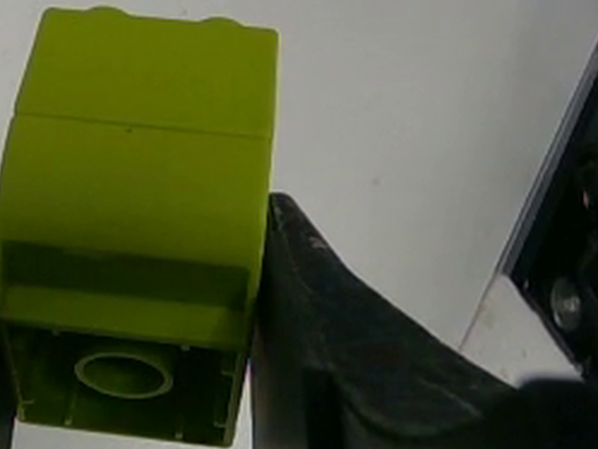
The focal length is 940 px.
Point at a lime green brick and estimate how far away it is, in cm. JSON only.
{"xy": [135, 205], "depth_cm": 10.6}
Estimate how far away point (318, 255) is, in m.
0.115
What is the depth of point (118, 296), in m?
0.110
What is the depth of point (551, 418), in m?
0.034
